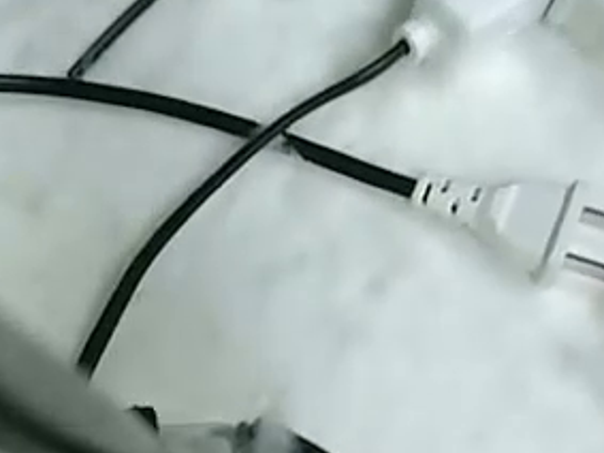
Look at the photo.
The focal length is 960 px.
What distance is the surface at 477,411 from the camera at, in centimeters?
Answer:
21.5 cm.
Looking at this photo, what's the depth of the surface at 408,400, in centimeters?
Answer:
21.6 cm.
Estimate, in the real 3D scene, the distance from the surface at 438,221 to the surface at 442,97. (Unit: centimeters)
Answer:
3.4 cm.
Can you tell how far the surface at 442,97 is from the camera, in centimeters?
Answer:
24.7 cm.
